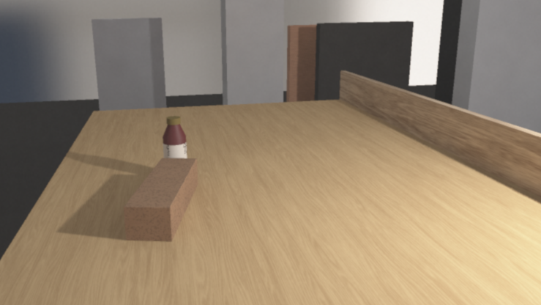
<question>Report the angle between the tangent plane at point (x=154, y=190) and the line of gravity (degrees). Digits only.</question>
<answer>90</answer>
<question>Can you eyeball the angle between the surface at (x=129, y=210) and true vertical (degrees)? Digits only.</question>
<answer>2</answer>
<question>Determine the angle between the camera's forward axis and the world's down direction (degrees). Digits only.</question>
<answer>73</answer>
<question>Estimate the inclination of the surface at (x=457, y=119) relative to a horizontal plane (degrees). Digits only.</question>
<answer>90</answer>
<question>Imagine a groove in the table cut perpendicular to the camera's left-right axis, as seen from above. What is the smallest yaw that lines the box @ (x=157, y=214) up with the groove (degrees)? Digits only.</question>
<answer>1</answer>
